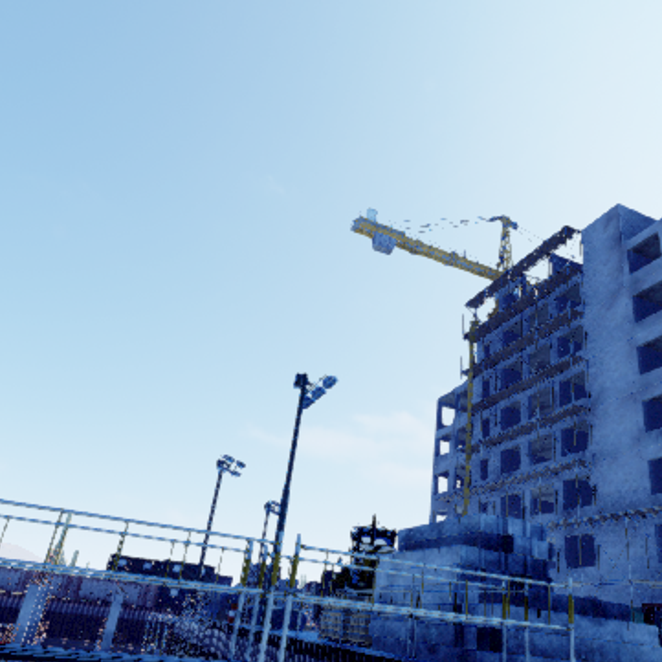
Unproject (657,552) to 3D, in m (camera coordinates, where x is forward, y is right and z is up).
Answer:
(32.88, 19.43, -13.21)

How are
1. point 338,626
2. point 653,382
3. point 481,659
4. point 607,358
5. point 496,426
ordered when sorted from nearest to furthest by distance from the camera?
1. point 481,659
2. point 338,626
3. point 653,382
4. point 607,358
5. point 496,426

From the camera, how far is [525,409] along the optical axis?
49132 millimetres

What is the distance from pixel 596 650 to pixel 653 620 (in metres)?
17.0

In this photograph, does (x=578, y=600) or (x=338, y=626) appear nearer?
(x=578, y=600)

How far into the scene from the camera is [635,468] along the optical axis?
36.1 meters

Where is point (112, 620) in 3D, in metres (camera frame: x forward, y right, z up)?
(41.20, -14.78, -20.00)

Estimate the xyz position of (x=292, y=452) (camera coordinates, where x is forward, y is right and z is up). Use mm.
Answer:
(27284, -1662, -5667)

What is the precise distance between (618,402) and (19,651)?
40.5 meters

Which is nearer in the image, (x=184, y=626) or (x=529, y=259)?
(x=184, y=626)

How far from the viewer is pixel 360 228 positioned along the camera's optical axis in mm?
76713

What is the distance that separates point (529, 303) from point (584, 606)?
1718 inches

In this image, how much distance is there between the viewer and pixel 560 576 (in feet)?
131

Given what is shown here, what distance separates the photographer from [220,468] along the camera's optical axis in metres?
46.0

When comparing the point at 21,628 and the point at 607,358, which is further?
the point at 607,358

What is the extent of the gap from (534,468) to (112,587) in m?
47.8

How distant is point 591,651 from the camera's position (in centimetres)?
1018

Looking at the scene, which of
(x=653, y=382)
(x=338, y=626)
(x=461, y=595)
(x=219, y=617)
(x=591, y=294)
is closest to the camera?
(x=461, y=595)

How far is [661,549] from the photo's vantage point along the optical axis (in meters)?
33.6

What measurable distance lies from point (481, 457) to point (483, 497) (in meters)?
3.83

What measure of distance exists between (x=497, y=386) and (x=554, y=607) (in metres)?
44.8

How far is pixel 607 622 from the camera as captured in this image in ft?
34.9

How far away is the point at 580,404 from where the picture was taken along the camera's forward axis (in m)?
42.7
